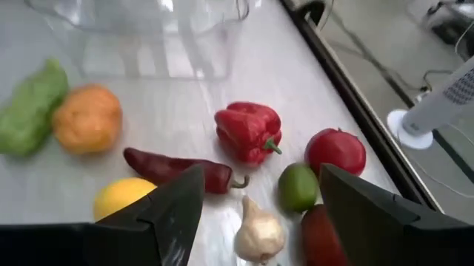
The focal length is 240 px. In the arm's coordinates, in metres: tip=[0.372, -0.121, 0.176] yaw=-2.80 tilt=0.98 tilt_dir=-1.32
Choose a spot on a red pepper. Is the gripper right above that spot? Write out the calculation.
Red pepper: at (248, 132)
Where the gripper would land: (222, 248)
Error right in the picture ≈ 0.021 m
Error up in the picture ≈ 0.118 m
Picture right, in the arm's axes = (cos(yaw), sin(yaw)) = (cos(-2.80), sin(-2.80)) = (-0.942, -0.335)
Picture up, in the arm's axes = (-sin(yaw), cos(yaw)) = (0.335, -0.942)
Move = error right × picture right + error up × picture up = 0.021 × (-0.942, -0.335) + 0.118 × (0.335, -0.942) = (0.020, -0.118) m
Target = tip + move = (0.372, -0.121) + (0.020, -0.118) = (0.392, -0.239) m
Length of the move = √(0.020² + (-0.118)²) = 0.120 m
Lined up (within 0.02 m)? 0.120 ≥ 0.02, so no
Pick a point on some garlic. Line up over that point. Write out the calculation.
Garlic: at (258, 233)
Where the gripper would land: (222, 248)
Error right in the picture ≈ 0.035 m
Error up in the picture ≈ 0.011 m
Picture right, in the arm's axes = (cos(yaw), sin(yaw)) = (cos(-2.80), sin(-2.80)) = (-0.942, -0.335)
Picture up, in the arm's axes = (-sin(yaw), cos(yaw)) = (0.335, -0.942)
Move = error right × picture right + error up × picture up = 0.035 × (-0.942, -0.335) + 0.011 × (0.335, -0.942) = (-0.029, -0.022) m
Target = tip + move = (0.372, -0.121) + (-0.029, -0.022) = (0.343, -0.143) m
Length of the move = √((-0.029)² + (-0.022)²) = 0.036 m
Lined up before the move (within 0.02 m)? 0.036 ≥ 0.02, so no
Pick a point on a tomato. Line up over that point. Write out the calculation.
Tomato: at (336, 151)
Where the gripper would land: (222, 248)
Error right in the picture ≈ 0.125 m
Error up in the picture ≈ 0.099 m
Picture right, in the arm's axes = (cos(yaw), sin(yaw)) = (cos(-2.80), sin(-2.80)) = (-0.942, -0.335)
Picture up, in the arm's axes = (-sin(yaw), cos(yaw)) = (0.335, -0.942)
Move = error right × picture right + error up × picture up = 0.125 × (-0.942, -0.335) + 0.099 × (0.335, -0.942) = (-0.085, -0.135) m
Target = tip + move = (0.372, -0.121) + (-0.085, -0.135) = (0.287, -0.256) m
Length of the move = √((-0.085)² + (-0.135)²) = 0.160 m
Lined up before the move (within 0.02 m)? 0.160 ≥ 0.02, so no
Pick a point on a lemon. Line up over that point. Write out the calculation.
Lemon: at (121, 196)
Where the gripper would land: (222, 248)
Error right in the picture ≈ -0.105 m
Error up in the picture ≈ 0.036 m
Picture right, in the arm's axes = (cos(yaw), sin(yaw)) = (cos(-2.80), sin(-2.80)) = (-0.942, -0.335)
Picture up, in the arm's axes = (-sin(yaw), cos(yaw)) = (0.335, -0.942)
Move = error right × picture right + error up × picture up = -0.105 × (-0.942, -0.335) + 0.036 × (0.335, -0.942) = (0.111, 0.001) m
Target = tip + move = (0.372, -0.121) + (0.111, 0.001) = (0.483, -0.120) m
Length of the move = √(0.111² + 0.001²) = 0.111 m
Lined up before the move (within 0.02 m)? 0.111 ≥ 0.02, so no
